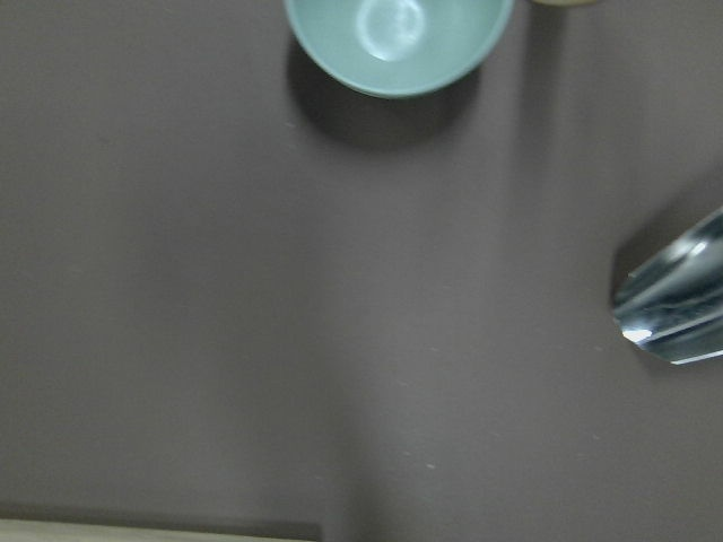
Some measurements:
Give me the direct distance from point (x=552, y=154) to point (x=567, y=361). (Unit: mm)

147 millimeters

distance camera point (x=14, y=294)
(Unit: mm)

371 millimeters

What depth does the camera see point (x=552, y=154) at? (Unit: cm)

36.6 centimeters

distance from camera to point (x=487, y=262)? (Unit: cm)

36.8 centimeters

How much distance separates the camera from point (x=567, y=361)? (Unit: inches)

14.5 inches

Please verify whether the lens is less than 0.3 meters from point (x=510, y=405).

Nope

